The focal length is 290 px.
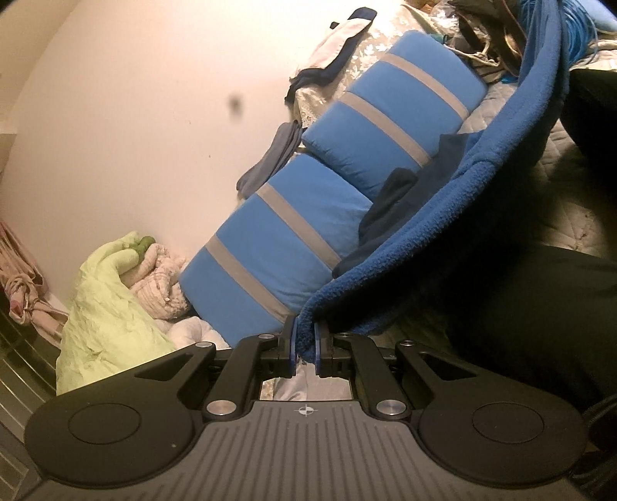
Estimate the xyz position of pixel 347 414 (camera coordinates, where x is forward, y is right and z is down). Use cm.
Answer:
(5.9, 0.9, 3.6)

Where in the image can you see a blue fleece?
(482, 185)

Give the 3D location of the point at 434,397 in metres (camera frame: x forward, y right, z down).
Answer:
(0.060, 0.032, 0.035)

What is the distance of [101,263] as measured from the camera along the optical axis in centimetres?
60.3

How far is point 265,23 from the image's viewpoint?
2.799 feet

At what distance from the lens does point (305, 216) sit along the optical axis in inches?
28.65

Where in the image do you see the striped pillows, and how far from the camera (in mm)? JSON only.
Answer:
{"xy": [277, 246], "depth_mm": 724}

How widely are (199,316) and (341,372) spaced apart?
72.3 cm

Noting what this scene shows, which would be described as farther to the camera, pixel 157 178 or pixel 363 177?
pixel 157 178

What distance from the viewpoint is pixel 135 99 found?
87.4cm

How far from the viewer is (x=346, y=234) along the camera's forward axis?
72.9 centimetres

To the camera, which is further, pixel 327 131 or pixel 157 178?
pixel 157 178

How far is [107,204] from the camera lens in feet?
3.186

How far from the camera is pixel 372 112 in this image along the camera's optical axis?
2.292 ft

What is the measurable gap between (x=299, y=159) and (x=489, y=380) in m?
0.796

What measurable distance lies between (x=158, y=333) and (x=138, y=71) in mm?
1071

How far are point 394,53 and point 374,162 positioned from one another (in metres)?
0.392

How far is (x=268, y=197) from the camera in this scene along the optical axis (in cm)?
74.4

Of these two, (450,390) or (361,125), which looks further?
(361,125)
